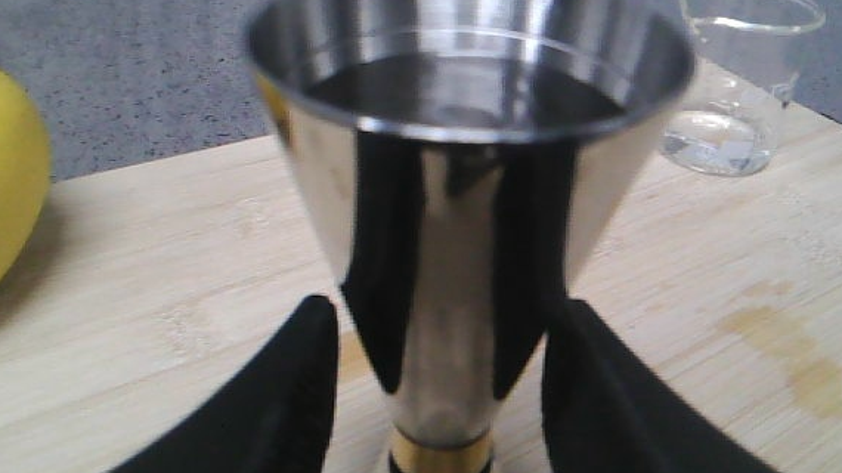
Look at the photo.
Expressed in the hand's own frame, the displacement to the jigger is 3 millimeters to the right, 45 millimeters up and 16 millimeters back.
